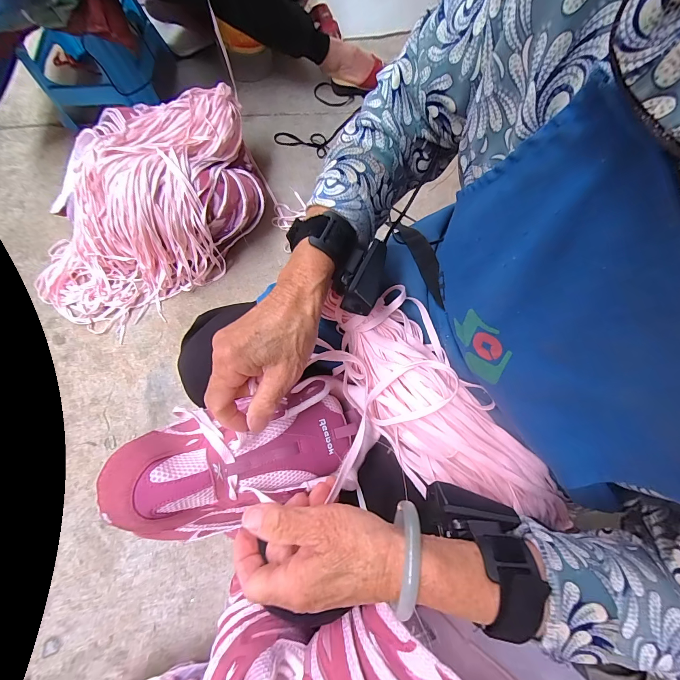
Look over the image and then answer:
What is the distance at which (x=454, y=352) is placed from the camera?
1.058 feet

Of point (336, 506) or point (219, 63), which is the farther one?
point (219, 63)

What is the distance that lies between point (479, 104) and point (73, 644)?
1.070 metres

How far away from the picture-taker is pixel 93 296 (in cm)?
80.5

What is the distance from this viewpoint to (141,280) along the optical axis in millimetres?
825

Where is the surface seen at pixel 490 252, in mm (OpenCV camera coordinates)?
(112, -66, 239)

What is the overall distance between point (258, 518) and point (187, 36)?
4.644 ft

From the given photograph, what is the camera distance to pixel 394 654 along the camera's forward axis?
271 millimetres

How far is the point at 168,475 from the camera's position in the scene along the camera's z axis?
0.252 meters

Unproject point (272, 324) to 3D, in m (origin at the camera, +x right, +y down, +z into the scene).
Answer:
(-0.050, -0.011, 0.237)

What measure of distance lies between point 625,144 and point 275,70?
3.753 ft

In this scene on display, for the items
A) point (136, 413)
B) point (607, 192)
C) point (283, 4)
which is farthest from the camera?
point (283, 4)

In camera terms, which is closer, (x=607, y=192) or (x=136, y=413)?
(x=607, y=192)

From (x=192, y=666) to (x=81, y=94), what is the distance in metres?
1.341

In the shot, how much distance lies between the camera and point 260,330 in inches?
9.30

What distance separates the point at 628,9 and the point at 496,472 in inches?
11.89

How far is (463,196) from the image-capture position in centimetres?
27.6

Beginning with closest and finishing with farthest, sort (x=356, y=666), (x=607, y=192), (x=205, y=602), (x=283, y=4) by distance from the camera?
(x=607, y=192), (x=356, y=666), (x=205, y=602), (x=283, y=4)

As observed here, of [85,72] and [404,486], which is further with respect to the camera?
[85,72]

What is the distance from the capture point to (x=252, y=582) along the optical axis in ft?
0.715

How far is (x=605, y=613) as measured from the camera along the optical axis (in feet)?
0.609

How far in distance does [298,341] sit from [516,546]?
8.04 inches

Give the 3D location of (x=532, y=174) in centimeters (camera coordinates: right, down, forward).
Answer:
(11.4, -9.9, 19.0)
